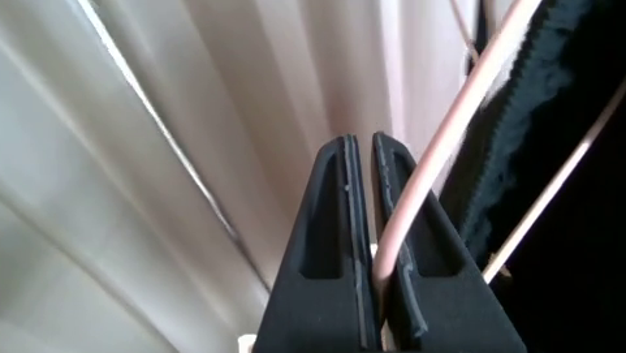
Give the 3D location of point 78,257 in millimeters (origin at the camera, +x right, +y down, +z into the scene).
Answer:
(-372, 128, 691)

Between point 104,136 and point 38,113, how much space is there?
86 millimetres

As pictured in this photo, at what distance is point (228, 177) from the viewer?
769 mm

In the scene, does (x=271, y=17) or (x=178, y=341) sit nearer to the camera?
(x=271, y=17)

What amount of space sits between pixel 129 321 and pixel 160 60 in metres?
0.516

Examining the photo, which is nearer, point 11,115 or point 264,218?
point 11,115

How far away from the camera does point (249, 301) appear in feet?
3.383

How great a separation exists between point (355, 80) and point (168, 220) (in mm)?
416

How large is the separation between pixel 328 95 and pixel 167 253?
1.367ft

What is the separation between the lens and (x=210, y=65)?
2.070 ft

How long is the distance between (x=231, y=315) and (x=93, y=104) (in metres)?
0.621

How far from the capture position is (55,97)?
550mm

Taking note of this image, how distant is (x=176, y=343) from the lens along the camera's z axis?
0.945 metres

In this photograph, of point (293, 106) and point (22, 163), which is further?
point (293, 106)

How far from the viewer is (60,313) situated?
72.7 cm

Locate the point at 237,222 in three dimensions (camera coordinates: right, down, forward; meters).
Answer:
(-0.147, 0.088, 0.848)

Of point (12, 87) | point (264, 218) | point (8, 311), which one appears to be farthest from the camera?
point (264, 218)

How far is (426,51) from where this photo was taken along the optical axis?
0.791 m

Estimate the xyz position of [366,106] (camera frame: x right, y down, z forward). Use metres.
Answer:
(0.103, -0.136, 0.811)

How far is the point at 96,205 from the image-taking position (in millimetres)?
665

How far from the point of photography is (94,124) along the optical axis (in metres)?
0.596

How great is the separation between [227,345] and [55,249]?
551mm

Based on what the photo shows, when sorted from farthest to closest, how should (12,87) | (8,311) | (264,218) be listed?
(264,218) > (8,311) > (12,87)
